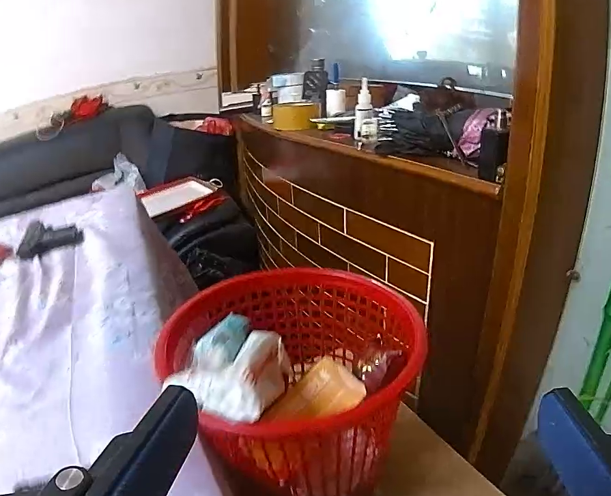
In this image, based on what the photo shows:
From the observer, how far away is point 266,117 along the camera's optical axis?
1101 millimetres

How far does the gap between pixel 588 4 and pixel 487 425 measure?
62.6 cm

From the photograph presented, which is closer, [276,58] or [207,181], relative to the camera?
[276,58]

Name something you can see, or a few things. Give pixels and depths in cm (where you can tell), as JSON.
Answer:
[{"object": "red mesh basket", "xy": [368, 296]}, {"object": "orange pack", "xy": [317, 391], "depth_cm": 31.2}, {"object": "dark wrapper", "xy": [379, 357], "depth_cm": 31.8}, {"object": "wooden counter", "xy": [375, 221], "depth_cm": 68.4}]

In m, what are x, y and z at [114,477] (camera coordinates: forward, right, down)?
(0.070, -0.041, 0.045)

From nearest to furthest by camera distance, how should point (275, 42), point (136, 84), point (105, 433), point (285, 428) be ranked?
point (285, 428)
point (105, 433)
point (275, 42)
point (136, 84)

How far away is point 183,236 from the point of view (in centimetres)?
123.2

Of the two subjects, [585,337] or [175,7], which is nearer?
[585,337]

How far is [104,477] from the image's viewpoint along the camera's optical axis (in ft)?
0.23

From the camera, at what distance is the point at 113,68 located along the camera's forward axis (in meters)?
1.64

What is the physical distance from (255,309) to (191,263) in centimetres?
84.9

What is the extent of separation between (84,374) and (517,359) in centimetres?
55.4

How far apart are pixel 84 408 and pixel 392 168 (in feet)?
1.68

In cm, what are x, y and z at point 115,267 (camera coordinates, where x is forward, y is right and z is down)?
(50.7, -24.9, 2.2)

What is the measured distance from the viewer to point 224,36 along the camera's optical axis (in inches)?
59.42

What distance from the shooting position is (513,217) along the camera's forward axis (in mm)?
448

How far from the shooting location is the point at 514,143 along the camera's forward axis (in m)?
0.42

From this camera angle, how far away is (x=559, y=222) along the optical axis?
460 millimetres
